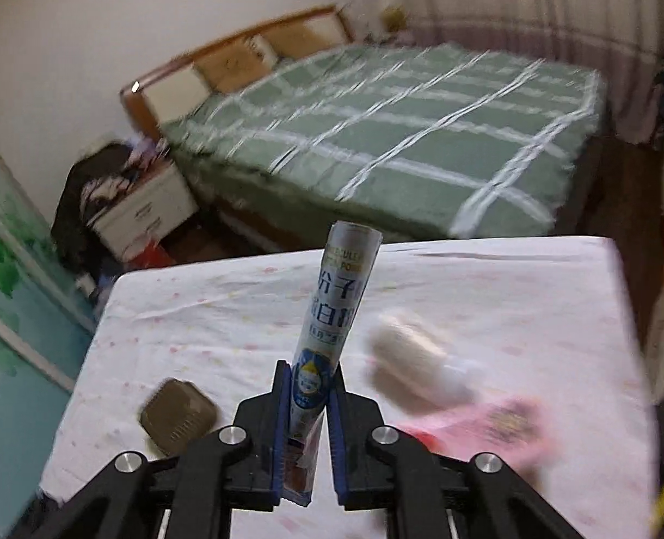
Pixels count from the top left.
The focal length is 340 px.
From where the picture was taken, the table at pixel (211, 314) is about 35.2 centimetres away.
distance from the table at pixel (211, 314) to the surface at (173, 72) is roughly 209.1 centimetres
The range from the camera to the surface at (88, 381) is 33.4 centimetres.
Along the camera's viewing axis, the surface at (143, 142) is 171.4 centimetres out.
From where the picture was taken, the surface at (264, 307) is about 33.9 centimetres away.
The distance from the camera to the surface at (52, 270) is 133.3 centimetres.
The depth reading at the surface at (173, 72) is 171.0 centimetres.
